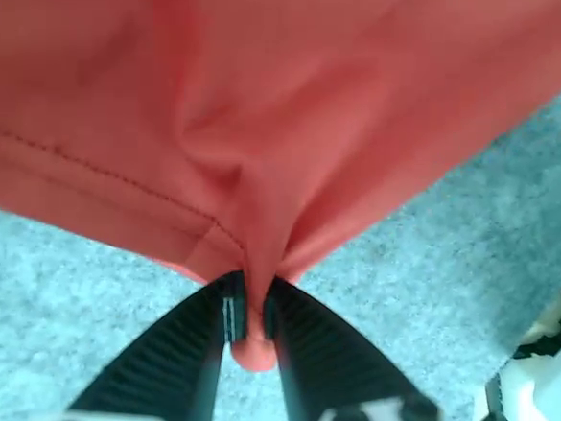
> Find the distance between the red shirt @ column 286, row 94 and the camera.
approx. 12.0 cm
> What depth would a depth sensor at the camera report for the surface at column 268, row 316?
approx. 12.2 cm
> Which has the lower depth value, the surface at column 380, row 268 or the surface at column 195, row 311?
the surface at column 195, row 311
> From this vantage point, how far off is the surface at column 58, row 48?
approx. 9.8 cm
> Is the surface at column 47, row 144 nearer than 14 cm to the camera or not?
yep
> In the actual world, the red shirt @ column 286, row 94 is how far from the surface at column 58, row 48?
approx. 5.6 cm
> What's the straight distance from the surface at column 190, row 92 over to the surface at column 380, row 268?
approx. 9.7 cm
